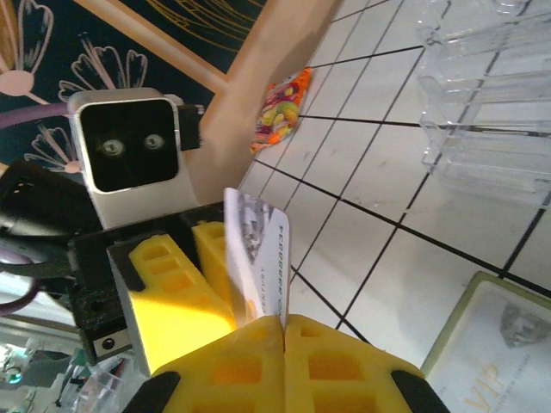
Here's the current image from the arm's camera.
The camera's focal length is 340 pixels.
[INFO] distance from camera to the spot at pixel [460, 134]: 29.3 centimetres
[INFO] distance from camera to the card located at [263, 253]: 9.8 centimetres
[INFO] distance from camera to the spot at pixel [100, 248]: 15.6 centimetres
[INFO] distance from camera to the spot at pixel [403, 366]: 6.3 centimetres
